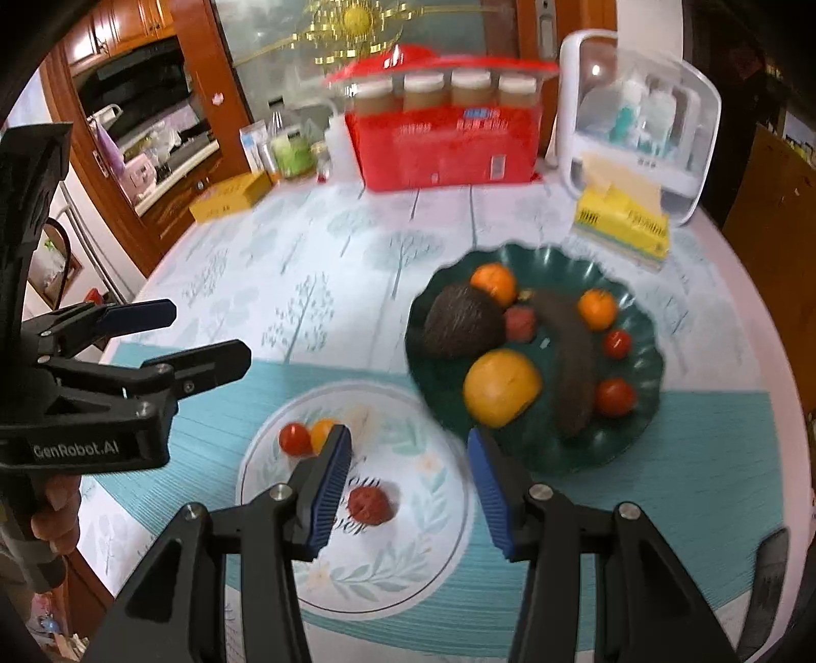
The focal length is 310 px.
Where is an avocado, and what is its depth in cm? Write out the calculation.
Location: (465, 321)
Edges: (425, 321), (504, 321)
Apparent size = 504 - 425 = 79 px
Physical size ~ 6.3 cm
Depth = focal length * physical size / apparent size = 310 * 6.3 / 79 = 24.7 cm
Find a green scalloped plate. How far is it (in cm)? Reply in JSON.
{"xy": [531, 438], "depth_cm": 21.8}
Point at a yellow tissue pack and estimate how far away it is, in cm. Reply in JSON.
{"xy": [607, 215], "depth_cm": 30.1}
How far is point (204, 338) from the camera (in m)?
0.340
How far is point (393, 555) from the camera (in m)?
0.191
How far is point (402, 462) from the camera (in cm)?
23.1
